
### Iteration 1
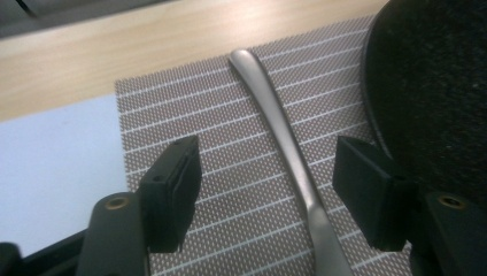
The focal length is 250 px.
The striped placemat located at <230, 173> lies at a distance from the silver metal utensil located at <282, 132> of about 3.6 cm.
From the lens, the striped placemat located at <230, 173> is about 12.9 cm away.

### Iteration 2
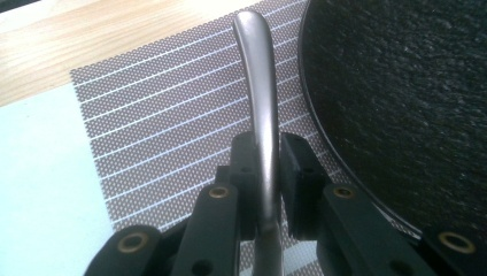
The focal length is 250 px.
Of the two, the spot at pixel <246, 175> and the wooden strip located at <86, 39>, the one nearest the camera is the spot at pixel <246, 175>.
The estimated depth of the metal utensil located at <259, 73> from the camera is 9.9 cm.

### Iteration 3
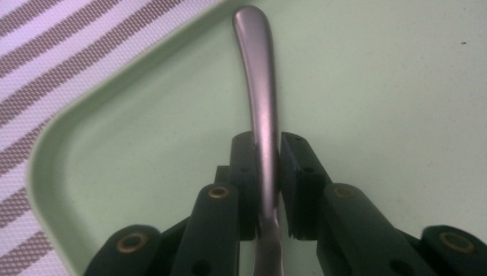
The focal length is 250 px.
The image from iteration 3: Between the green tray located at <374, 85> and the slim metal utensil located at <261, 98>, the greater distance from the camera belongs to the green tray.
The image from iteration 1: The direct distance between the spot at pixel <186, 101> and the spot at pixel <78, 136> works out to 6.3 cm.
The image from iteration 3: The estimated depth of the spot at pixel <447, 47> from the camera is 13.1 cm.
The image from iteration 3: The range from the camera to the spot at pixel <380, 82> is 12.8 cm.
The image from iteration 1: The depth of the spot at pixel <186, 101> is 14.7 cm.
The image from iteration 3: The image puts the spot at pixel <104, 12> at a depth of 13.8 cm.
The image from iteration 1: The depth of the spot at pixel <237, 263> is 11.2 cm.
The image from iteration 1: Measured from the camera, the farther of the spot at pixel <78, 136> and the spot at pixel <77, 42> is the spot at pixel <77, 42>.
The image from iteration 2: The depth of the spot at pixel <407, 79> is 14.6 cm.
